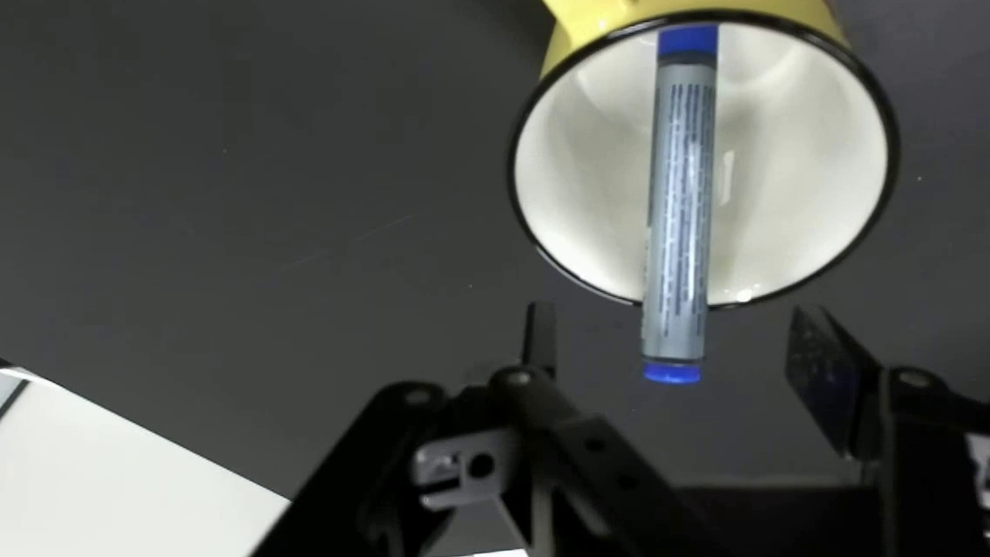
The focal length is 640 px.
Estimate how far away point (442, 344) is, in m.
0.381
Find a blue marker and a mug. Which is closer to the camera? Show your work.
Blue marker: at (680, 213), depth ≈ 16.0 cm
Mug: at (582, 226), depth ≈ 18.3 cm
Compare the depths: 16.0 < 18.3
Closer to the camera: blue marker
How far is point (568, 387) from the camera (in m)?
0.403
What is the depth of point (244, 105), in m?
0.264
